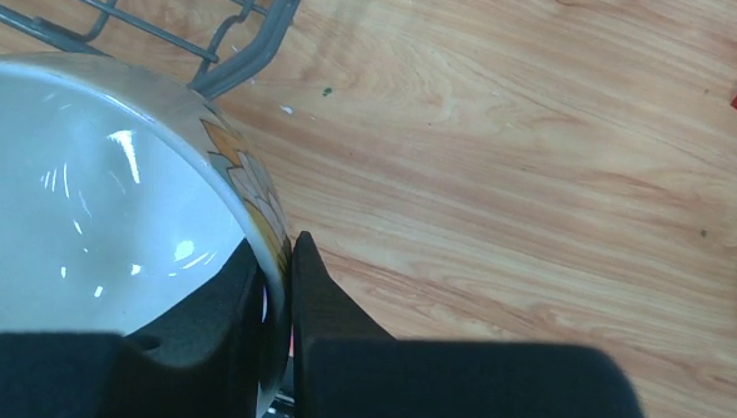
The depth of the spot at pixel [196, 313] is 3.4 inches.
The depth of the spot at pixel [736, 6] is 12.8 inches.
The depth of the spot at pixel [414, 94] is 12.3 inches.
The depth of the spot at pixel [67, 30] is 11.2 inches.
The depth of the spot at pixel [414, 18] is 12.1 inches.
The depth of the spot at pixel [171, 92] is 4.6 inches.
